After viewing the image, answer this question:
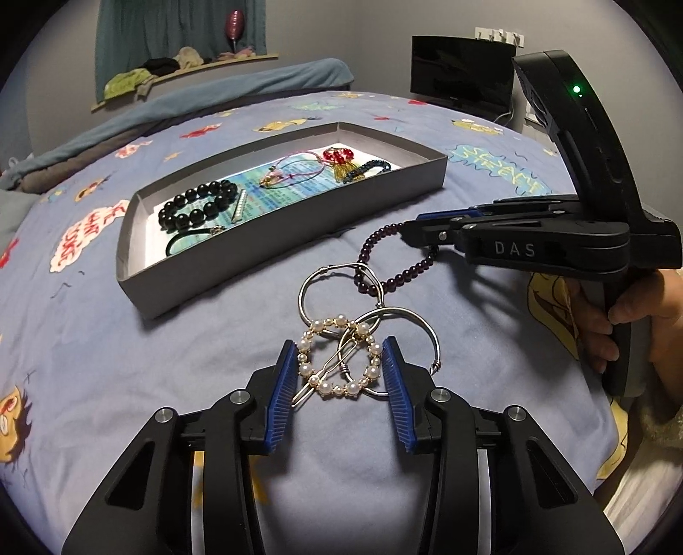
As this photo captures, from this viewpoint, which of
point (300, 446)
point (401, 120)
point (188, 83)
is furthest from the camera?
point (188, 83)

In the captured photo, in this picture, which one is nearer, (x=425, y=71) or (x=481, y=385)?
(x=481, y=385)

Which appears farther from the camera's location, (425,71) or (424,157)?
(425,71)

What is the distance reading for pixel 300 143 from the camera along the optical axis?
1.055 feet

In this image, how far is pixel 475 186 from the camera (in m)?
0.255

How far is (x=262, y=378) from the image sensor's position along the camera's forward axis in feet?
0.293

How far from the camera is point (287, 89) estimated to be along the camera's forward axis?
36.47 inches

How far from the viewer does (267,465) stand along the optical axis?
8.7 cm

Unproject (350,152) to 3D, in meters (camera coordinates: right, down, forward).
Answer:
(0.011, -0.165, 0.307)

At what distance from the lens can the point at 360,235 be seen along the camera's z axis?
189 millimetres

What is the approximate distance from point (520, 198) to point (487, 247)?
0.085 meters

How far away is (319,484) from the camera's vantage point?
0.270 feet

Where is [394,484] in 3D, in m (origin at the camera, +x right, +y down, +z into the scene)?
(0.021, 0.081, 0.081)

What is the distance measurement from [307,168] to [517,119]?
1410 millimetres

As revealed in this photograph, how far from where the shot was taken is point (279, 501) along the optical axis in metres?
0.076

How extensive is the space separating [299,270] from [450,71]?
1683 mm

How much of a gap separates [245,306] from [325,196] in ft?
0.287

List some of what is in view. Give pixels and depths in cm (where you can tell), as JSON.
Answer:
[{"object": "pearl ring hair clip", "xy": [324, 386]}, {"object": "dark screen", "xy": [461, 72], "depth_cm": 103.4}]
